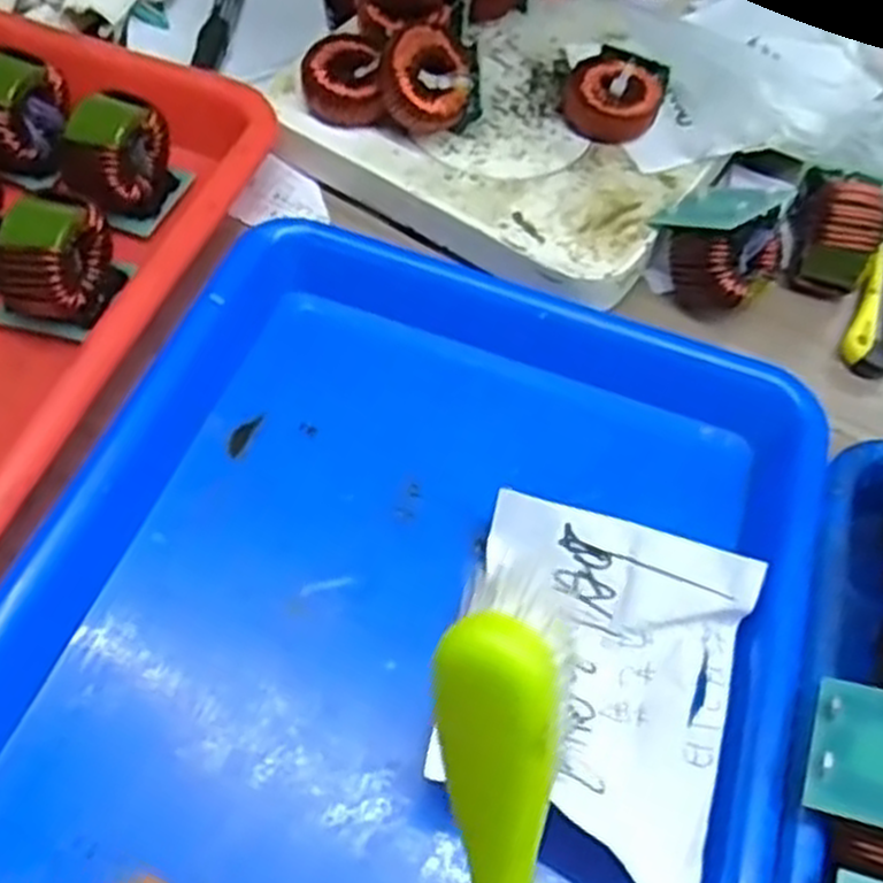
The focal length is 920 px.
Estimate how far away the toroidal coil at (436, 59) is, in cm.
41.8
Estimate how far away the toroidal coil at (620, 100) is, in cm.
44.4
